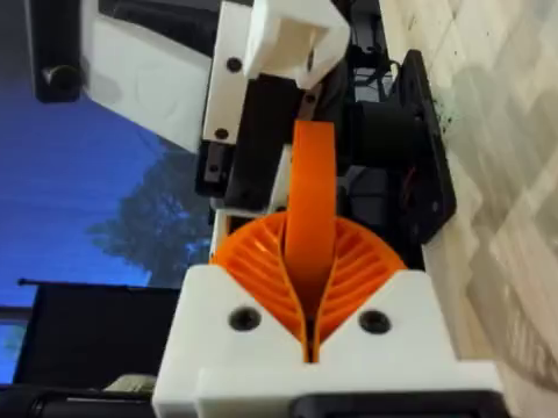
Give me the direct distance from pixel (71, 156) to pixel (394, 394). (Unit: cm) Number only.
=> 199.0
How far would I have to move to get from pixel (294, 35) to pixel (329, 264) in a straight line, in cm? Number only.
=> 9.5
Find out if pixel (223, 369) is farther than 5cm from the camera
=> yep
How far are pixel (223, 369) and pixel (401, 389) from each other, in cm? Number only.
=> 4.6
What depth does the camera see pixel (294, 35) at, in cm? Number only.
=> 17.5
Which is at a greater distance from the camera, pixel (401, 389) or pixel (329, 264)?
=> pixel (329, 264)
Does pixel (394, 394) fall at a range of less than 25cm from the camera?
=> yep
